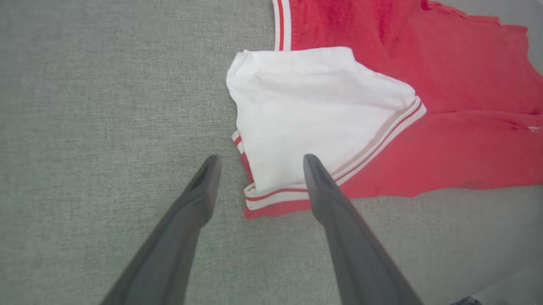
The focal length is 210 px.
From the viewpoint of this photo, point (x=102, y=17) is 16.0cm away.
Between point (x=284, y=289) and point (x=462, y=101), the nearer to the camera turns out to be point (x=284, y=289).
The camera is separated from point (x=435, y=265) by 19.5cm.
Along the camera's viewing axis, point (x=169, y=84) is 15.9cm out.
